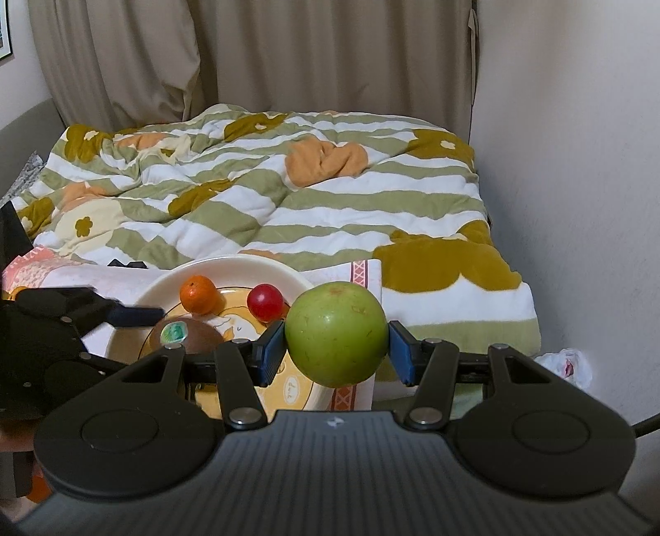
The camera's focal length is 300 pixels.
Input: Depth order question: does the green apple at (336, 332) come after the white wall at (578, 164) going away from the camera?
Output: No
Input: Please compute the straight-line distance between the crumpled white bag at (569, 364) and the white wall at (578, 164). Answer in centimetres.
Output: ~39.7 cm
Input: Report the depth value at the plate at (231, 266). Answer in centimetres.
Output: ~27.8 cm
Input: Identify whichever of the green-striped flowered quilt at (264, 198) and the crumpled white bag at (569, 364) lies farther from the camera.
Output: The green-striped flowered quilt
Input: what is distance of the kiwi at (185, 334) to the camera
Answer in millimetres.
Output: ~205 mm
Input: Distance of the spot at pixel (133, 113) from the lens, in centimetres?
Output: ~113.4 cm
